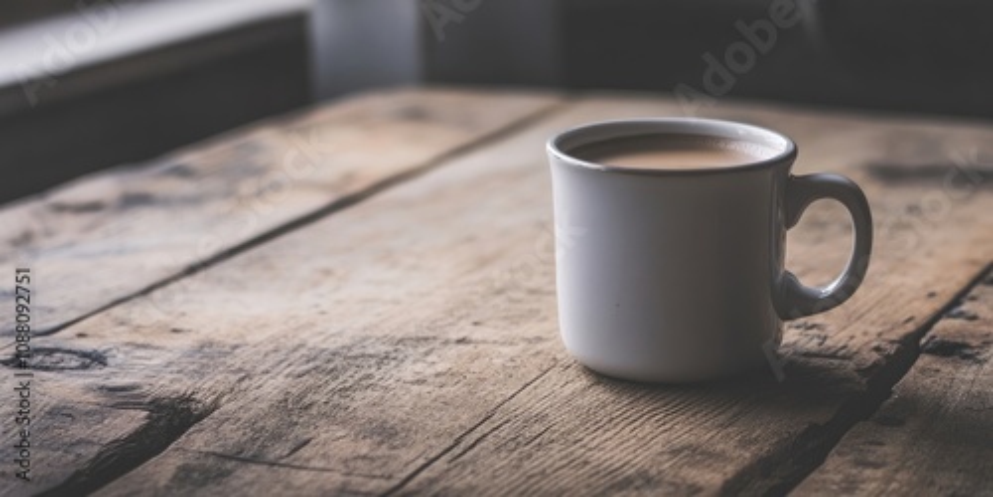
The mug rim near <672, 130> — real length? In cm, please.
9.1 cm
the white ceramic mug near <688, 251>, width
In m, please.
0.091 m
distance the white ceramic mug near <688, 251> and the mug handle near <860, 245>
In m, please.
0.067 m
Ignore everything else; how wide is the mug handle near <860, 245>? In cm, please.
3.1 cm
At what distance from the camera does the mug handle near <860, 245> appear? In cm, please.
85.7 cm
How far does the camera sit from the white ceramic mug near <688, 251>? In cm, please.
83.4 cm
